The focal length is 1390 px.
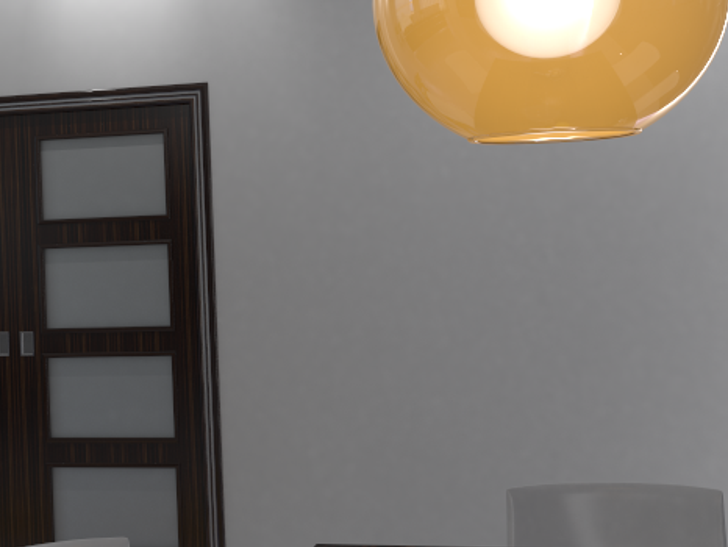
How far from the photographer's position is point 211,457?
552 centimetres

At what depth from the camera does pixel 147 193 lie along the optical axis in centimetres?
557

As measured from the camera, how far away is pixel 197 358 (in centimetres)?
554

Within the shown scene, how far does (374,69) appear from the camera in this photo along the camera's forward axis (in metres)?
5.36

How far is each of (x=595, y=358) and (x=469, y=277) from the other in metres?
0.55

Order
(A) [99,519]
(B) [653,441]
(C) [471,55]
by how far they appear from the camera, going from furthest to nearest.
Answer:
1. (A) [99,519]
2. (B) [653,441]
3. (C) [471,55]

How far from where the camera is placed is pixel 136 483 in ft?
18.4

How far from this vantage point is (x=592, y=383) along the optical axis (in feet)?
17.3

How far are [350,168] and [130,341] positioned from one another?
3.75ft

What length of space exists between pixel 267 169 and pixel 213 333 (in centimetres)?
69

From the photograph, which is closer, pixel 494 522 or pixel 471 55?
pixel 471 55

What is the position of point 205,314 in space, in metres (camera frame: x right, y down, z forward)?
(-0.63, 0.17, 5.50)

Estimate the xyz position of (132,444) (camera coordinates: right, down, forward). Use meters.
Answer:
(-0.94, 0.69, 5.60)

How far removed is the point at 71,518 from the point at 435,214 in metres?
1.95

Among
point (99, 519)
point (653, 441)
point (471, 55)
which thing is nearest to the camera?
point (471, 55)

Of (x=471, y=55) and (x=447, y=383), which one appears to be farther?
(x=447, y=383)

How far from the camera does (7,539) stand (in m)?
5.70

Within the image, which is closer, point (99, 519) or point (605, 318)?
point (605, 318)

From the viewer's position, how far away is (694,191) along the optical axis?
17.0 feet

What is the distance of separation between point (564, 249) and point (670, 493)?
1941 mm

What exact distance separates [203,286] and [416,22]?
13.9 feet

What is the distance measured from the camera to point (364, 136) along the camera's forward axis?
538cm

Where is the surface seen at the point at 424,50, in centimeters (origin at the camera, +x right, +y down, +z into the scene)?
(6, -22, 134)
